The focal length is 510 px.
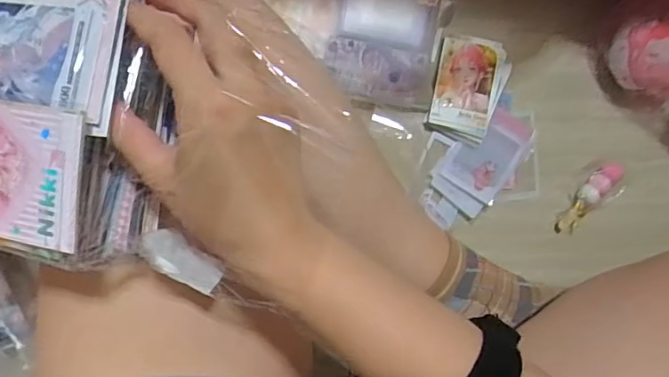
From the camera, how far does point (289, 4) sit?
42.8 cm

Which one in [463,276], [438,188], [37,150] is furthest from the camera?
[438,188]

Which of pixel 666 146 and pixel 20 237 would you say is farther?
pixel 666 146

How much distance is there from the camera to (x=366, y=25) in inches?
16.94

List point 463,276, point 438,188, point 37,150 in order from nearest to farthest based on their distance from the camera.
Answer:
point 37,150 < point 463,276 < point 438,188

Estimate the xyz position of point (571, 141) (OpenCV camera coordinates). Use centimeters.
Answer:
(23.4, -4.6, 50.3)

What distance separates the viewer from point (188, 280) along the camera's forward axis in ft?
0.914

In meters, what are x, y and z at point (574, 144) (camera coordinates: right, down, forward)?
(0.237, -0.044, 0.503)

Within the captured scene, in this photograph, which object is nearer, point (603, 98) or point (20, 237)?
point (20, 237)

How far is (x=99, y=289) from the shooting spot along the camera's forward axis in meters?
0.306

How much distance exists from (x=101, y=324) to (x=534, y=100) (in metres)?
0.418

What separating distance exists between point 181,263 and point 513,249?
353 millimetres

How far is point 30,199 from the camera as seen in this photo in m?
0.240

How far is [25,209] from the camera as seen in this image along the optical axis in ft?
0.793

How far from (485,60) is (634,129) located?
6.80 inches

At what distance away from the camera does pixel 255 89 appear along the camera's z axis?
0.243 meters

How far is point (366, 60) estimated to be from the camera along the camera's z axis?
44.1cm

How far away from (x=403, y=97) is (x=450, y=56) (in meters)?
0.060

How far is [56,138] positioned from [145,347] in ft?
0.492

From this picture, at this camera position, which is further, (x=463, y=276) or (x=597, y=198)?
(x=597, y=198)

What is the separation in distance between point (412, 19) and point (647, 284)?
31.9 centimetres

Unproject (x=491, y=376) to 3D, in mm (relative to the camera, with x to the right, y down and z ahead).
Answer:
(73, 88, 237)

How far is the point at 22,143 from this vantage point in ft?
0.786
